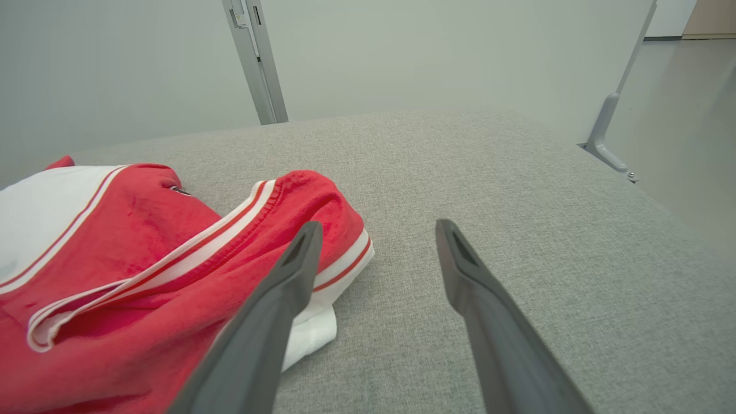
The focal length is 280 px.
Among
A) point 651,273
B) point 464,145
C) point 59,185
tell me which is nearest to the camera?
point 651,273

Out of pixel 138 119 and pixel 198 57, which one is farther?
pixel 138 119

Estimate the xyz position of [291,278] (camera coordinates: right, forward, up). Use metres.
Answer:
(-0.021, 0.079, -0.020)

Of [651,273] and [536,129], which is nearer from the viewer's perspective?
[651,273]

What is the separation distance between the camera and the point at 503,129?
0.368m

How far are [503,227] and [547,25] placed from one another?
72.1cm

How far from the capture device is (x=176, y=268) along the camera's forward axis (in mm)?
167

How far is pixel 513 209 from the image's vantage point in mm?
240

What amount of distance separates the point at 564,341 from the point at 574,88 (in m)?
0.874

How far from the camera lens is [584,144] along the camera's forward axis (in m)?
0.897

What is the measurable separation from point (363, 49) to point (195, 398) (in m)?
0.739

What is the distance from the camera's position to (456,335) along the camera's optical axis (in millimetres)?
164

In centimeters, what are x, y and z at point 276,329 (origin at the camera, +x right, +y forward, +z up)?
(-2.2, 6.8, -3.0)

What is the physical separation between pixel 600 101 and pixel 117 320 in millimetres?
1113

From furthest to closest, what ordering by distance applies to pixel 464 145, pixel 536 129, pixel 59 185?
pixel 536 129
pixel 464 145
pixel 59 185

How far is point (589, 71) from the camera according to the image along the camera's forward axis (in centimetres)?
74.8

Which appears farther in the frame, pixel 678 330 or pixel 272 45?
pixel 272 45

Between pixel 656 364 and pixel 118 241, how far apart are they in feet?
1.143

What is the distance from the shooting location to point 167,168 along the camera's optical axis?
255mm

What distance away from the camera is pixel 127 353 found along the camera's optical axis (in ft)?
0.388

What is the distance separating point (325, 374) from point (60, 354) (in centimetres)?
12.4

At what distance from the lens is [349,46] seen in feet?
2.168

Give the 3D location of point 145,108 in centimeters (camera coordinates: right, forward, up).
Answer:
(-54.1, 67.8, 23.7)
